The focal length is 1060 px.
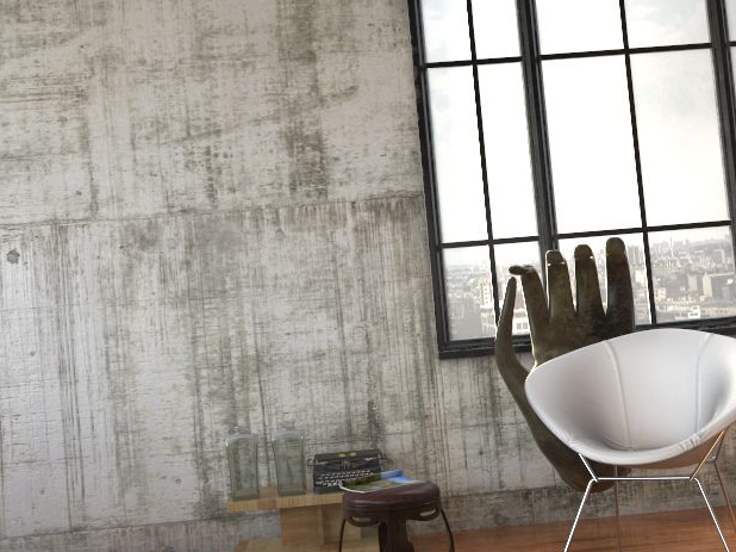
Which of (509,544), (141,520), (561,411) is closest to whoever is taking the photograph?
(561,411)

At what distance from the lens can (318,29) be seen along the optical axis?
590cm

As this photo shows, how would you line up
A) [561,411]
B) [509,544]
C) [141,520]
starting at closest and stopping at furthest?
[561,411], [509,544], [141,520]

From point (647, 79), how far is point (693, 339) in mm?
2028

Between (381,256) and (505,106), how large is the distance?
44.7 inches

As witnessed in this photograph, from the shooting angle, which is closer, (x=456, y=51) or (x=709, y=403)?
(x=709, y=403)

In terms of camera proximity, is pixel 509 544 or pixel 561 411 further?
pixel 509 544

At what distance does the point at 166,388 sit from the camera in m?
5.77

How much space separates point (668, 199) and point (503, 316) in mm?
1469

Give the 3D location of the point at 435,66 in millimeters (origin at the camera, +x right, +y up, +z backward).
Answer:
(385, 1200, -6017)

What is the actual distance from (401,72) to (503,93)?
1.99ft

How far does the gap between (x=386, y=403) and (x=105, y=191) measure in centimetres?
194

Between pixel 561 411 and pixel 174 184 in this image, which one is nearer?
pixel 561 411

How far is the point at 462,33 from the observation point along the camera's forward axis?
6.04m

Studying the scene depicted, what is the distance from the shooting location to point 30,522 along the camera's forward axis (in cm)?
570

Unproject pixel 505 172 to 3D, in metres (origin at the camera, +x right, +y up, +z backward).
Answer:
(0.79, 0.59, -6.01)

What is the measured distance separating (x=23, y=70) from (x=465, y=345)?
2884 millimetres

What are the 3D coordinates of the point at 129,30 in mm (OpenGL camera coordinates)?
(-1328, 1366, -5854)

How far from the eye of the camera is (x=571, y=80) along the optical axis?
19.9 feet

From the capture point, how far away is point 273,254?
5.83 m

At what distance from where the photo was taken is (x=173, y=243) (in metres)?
5.81

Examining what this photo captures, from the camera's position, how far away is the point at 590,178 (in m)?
6.03

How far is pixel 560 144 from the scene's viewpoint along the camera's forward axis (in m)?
6.03
